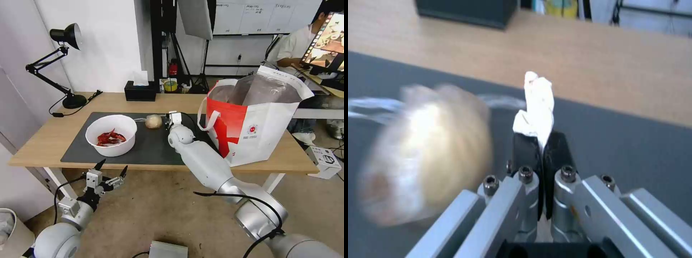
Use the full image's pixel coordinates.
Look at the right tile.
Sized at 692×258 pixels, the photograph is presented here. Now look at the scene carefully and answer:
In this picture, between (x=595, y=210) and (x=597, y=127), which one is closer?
(x=595, y=210)

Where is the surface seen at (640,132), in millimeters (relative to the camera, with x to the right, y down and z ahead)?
(134, 2, 194)

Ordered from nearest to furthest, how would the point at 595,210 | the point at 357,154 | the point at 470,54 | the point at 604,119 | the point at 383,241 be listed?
the point at 595,210 → the point at 383,241 → the point at 357,154 → the point at 604,119 → the point at 470,54

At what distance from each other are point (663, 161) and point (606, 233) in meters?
0.155

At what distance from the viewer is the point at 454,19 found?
0.345 m

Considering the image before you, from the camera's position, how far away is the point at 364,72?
22.7cm

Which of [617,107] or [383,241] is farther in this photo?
[617,107]

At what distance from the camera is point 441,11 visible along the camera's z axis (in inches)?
13.88

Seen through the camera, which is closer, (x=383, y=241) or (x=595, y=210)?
(x=595, y=210)

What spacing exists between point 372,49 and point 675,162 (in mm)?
408

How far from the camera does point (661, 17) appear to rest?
2140mm

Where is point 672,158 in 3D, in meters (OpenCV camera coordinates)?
(0.154, 0.022, 0.176)

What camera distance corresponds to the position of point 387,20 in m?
0.326

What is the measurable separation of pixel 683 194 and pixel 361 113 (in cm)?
32.2

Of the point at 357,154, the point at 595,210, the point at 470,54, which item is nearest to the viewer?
the point at 595,210

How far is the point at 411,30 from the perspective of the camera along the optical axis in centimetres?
30.8

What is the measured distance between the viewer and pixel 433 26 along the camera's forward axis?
321 millimetres

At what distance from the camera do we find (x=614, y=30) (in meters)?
0.358

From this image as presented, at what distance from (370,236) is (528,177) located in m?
0.121

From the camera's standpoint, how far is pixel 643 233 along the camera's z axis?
5.6cm

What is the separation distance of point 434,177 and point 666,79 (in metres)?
0.326

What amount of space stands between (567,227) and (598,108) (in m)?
0.149

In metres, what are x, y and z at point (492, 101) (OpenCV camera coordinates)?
(-0.034, -0.025, 0.208)
